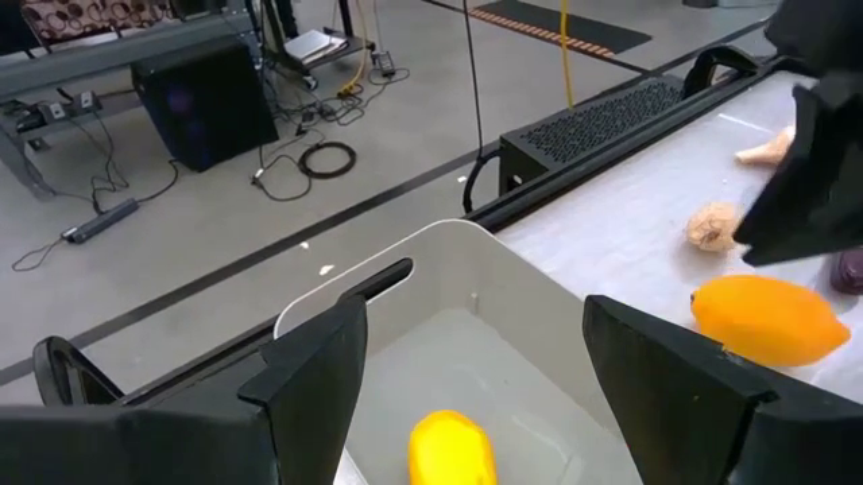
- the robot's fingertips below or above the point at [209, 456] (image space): above
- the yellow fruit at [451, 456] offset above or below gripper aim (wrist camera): down by 11.8 cm
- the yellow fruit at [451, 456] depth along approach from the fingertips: 7.3 cm
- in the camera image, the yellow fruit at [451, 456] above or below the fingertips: below
